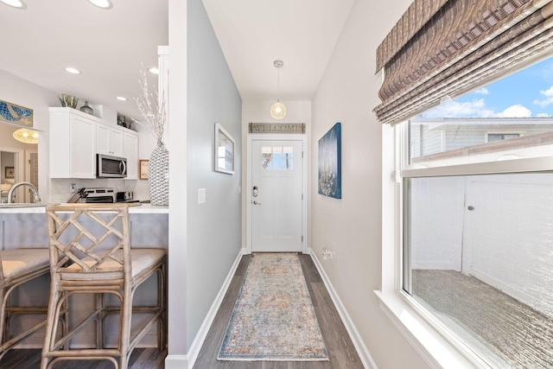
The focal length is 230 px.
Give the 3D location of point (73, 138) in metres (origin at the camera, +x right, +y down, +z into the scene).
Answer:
(-3.03, -0.68, 3.41)

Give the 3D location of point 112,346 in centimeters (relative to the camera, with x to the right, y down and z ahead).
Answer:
(-117, 115, 164)

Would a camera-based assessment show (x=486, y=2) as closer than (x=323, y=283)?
Yes

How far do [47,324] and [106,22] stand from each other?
234cm

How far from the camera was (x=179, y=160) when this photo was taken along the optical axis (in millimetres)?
1471

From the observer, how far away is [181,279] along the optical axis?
1472 millimetres

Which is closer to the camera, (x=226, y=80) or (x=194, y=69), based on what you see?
(x=194, y=69)

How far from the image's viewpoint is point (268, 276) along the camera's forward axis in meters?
2.94

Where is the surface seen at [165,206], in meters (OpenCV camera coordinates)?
(-0.78, 0.16, 1.60)

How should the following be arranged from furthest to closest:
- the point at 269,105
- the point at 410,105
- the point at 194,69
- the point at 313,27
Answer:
1. the point at 269,105
2. the point at 313,27
3. the point at 194,69
4. the point at 410,105

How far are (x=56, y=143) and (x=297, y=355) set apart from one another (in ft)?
13.8

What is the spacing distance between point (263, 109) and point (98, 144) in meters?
2.89

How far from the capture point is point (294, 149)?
3910 mm

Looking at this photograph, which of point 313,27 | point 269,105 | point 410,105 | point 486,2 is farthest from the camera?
point 269,105

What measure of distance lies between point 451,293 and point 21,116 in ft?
15.6

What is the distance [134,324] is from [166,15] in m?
2.47

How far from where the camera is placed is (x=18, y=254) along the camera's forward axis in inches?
57.6

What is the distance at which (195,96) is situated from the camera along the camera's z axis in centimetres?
163

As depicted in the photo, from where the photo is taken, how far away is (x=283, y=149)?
390 cm

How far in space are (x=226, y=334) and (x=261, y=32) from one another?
8.75 ft

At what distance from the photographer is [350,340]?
1.75 meters

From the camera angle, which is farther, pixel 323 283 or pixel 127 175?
pixel 127 175

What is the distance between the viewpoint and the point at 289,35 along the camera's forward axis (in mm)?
2209
